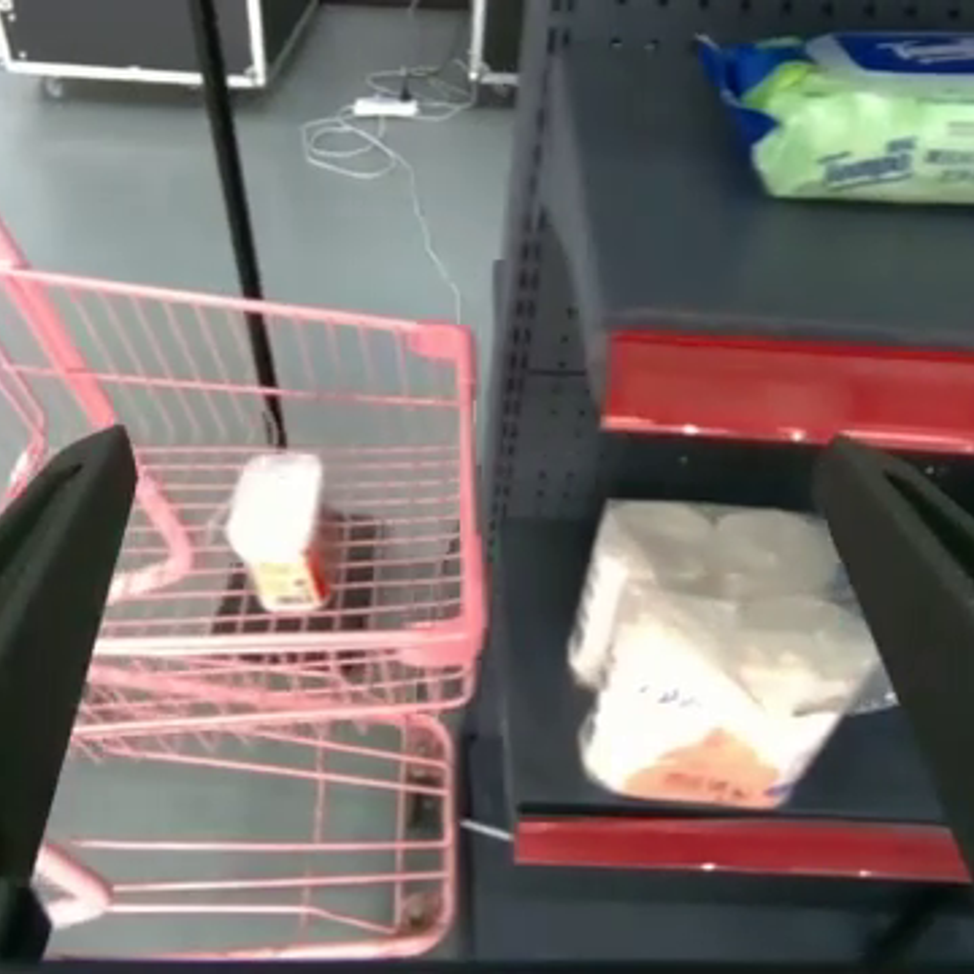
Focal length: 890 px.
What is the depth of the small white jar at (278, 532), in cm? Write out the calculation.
Real size ≈ 6.8 cm
Endpoints: (225, 534), (320, 532)
Size in pixels = √((320 − 225)² + (534 − 532)²) = 95 px
Depth = focal length × real size / size in pixels = 890 × 6.8 / 95 = 63.7 cm
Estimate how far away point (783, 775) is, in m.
0.628
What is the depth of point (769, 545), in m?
0.621
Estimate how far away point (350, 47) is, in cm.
288.1
